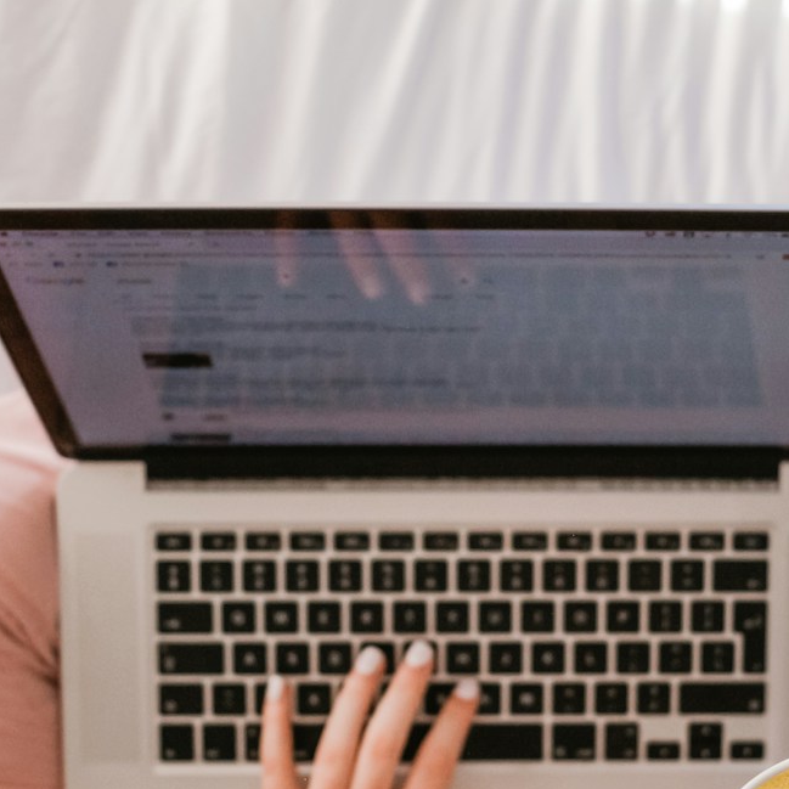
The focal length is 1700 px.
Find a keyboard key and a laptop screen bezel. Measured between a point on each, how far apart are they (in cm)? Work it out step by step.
Keyboard key: at (720, 698), depth ≈ 73.6 cm
Laptop screen bezel: at (462, 461), depth ≈ 73.4 cm
Offset across the image ≈ 15.2 cm
Depth offset = 73.6 - 73.4 = 0.2 cm
Distance = √(offset across the image² + depth offset²) = √(15.2² + 0.2²) = 15.2 cm
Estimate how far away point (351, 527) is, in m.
0.730
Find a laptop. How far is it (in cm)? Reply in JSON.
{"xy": [463, 529], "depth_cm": 73.0}
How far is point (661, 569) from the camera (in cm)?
73.2
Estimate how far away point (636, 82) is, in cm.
81.0
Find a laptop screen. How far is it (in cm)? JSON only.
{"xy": [467, 322], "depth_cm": 67.7}
